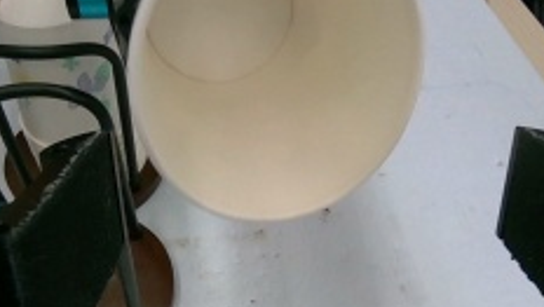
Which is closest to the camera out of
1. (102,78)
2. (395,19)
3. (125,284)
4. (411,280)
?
(395,19)

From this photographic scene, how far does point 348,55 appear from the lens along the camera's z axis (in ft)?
0.498

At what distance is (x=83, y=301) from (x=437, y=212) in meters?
0.316

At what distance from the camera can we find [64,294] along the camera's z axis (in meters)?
0.079

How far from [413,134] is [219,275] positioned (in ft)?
0.654

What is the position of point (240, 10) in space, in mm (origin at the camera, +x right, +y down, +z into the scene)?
(-11, -49, 178)

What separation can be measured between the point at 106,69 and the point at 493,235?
27.6 centimetres

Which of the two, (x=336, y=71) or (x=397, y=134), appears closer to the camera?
(x=397, y=134)

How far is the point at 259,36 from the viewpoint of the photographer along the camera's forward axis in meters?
0.184

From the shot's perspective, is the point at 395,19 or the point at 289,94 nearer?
the point at 395,19

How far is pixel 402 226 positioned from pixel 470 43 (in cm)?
24.2

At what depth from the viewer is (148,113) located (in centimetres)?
11.6

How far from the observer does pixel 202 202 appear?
0.397 ft

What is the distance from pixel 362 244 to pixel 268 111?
0.192m

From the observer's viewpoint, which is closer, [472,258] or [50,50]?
[50,50]

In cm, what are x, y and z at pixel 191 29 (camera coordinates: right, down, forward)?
(-2.8, -4.2, 17.8)

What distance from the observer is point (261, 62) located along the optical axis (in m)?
0.190

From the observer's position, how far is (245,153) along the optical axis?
15.5 centimetres

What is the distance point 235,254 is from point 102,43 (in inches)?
5.88

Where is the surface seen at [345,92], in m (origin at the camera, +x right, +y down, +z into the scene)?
(0.022, -0.018, 0.153)

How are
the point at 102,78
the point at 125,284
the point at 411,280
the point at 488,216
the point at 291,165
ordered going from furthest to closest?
1. the point at 488,216
2. the point at 411,280
3. the point at 102,78
4. the point at 125,284
5. the point at 291,165

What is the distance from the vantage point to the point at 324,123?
0.511 feet

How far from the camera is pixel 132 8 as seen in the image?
16.2cm
